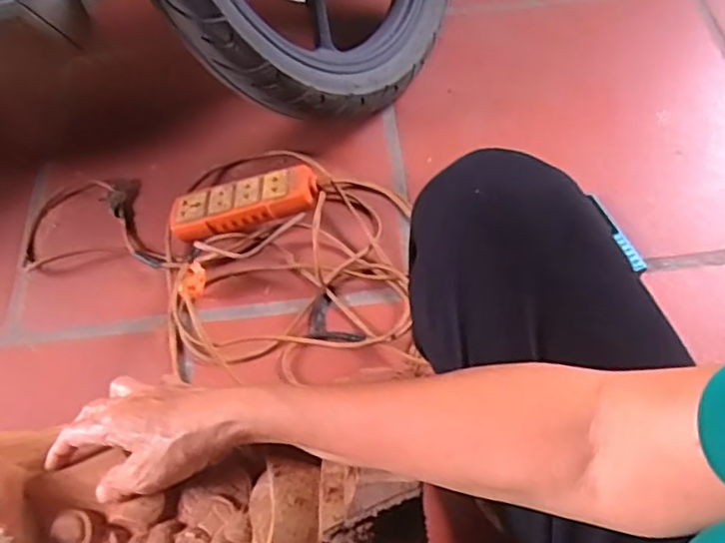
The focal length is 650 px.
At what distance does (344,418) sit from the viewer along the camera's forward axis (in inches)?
15.17

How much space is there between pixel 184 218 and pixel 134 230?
0.327 feet

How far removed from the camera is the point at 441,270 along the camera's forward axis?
39.6 centimetres

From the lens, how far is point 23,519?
1.487 ft

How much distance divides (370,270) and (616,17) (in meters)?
0.60

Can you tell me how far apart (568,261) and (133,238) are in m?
0.65

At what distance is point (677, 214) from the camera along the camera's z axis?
2.758ft

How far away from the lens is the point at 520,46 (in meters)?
1.00

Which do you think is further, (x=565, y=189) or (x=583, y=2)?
(x=583, y=2)

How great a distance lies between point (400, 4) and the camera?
947 mm

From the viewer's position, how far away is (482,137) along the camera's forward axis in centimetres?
92.0

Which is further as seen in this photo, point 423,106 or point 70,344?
point 423,106

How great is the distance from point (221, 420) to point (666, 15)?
0.98 meters

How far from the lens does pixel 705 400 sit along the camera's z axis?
281mm

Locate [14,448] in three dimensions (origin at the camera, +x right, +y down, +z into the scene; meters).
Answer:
(-0.272, 0.139, 0.506)

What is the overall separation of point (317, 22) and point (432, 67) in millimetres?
191

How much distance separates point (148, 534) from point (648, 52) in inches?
36.79

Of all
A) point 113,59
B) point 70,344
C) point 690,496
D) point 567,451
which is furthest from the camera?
point 113,59

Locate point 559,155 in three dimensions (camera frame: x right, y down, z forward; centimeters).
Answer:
(27.0, -15.9, 88.6)

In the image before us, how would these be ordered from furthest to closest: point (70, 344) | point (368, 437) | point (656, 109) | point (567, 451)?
point (656, 109) > point (70, 344) > point (368, 437) > point (567, 451)

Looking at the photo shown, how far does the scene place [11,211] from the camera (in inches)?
41.43

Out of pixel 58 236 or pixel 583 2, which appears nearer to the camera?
pixel 58 236

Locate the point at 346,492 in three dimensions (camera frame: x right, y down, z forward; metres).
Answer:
(-0.010, 0.139, 0.408)
